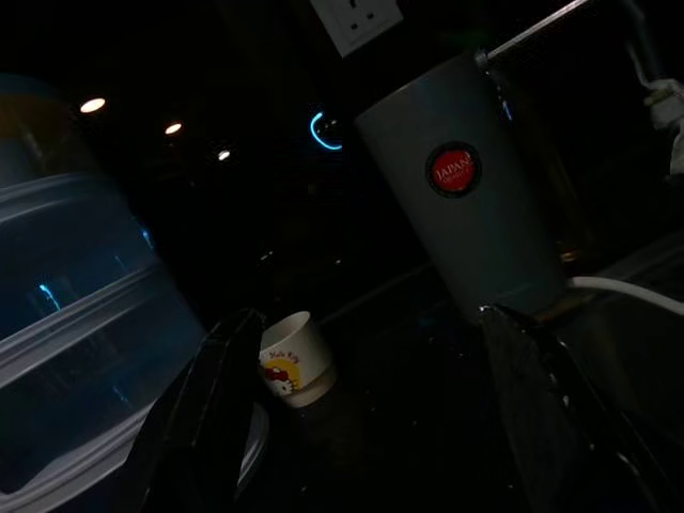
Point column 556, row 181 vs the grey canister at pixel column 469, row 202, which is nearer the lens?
the grey canister at pixel column 469, row 202

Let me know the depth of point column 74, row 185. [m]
0.377 meters

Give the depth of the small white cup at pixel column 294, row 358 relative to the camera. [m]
0.471 meters

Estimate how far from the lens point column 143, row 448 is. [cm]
6.7 centimeters

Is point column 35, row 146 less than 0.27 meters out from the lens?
nope

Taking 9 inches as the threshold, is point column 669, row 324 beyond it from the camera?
yep

